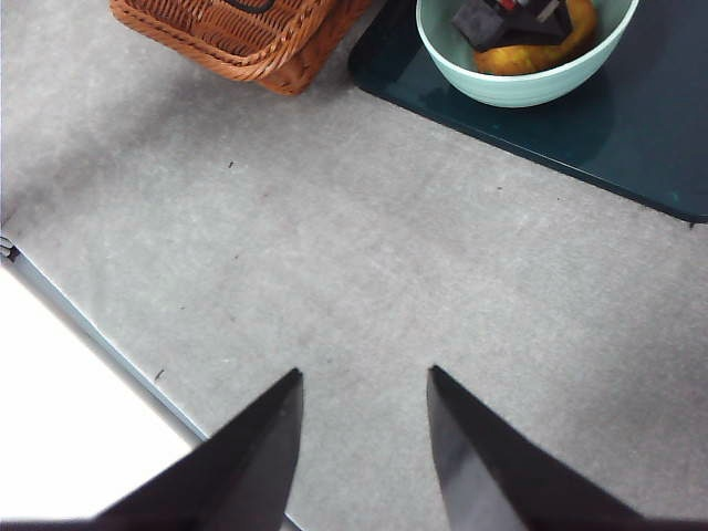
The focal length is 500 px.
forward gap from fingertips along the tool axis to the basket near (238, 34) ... 0.345 meters
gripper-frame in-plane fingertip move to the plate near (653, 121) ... right by 0.167 meters / up by 0.044 meters
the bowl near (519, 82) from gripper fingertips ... 0.203 meters
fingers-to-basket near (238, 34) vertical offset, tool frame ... up by 0.099 meters
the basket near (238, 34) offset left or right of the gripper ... left by 0.102 meters
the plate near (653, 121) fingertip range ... 0.261 meters
